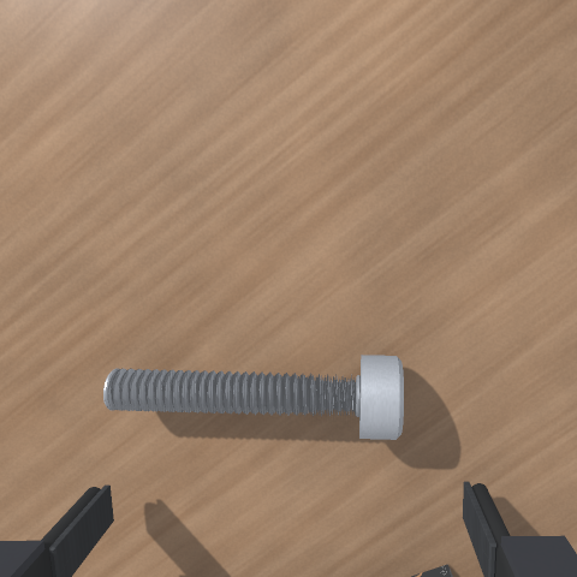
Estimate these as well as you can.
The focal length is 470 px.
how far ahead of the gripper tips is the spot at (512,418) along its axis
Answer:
0.9 cm
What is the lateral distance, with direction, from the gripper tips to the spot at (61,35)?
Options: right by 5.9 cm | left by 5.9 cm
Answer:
left by 5.9 cm
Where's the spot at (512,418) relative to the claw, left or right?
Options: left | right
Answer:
right
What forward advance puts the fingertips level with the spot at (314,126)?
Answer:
0.9 cm
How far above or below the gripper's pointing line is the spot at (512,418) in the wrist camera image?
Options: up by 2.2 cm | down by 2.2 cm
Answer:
up by 2.2 cm
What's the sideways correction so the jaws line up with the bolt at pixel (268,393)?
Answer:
Left by 0.4 cm
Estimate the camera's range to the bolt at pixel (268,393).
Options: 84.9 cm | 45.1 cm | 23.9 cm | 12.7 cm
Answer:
12.7 cm
